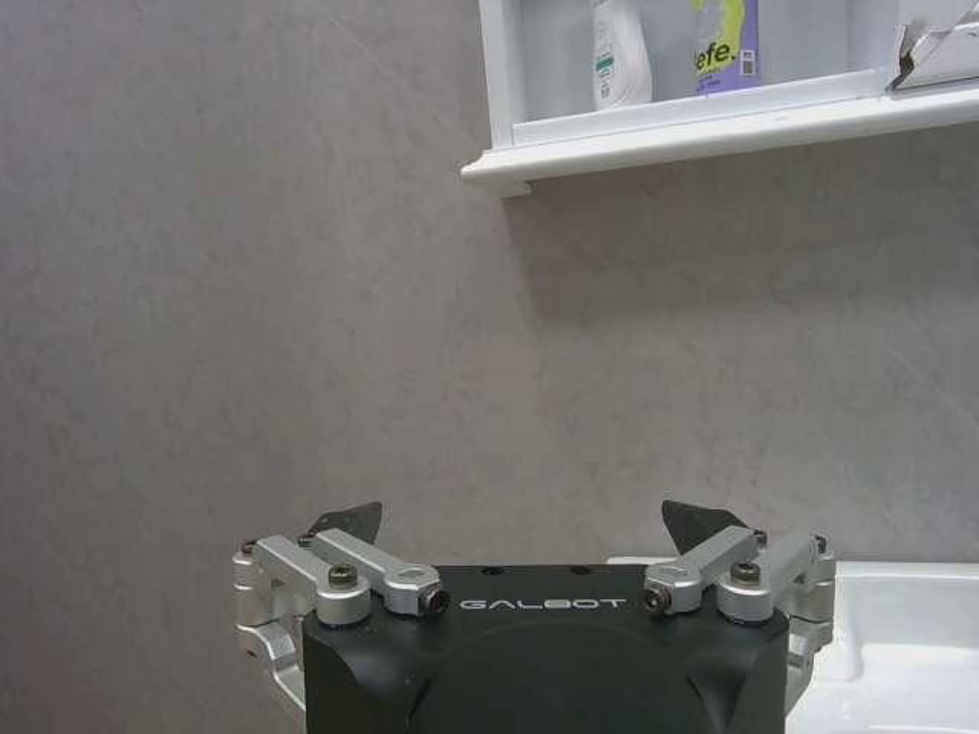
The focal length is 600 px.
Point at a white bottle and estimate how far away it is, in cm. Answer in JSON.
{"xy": [623, 75], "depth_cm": 46.0}
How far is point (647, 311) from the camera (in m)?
0.568
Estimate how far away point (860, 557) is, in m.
0.562
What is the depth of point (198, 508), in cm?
74.1
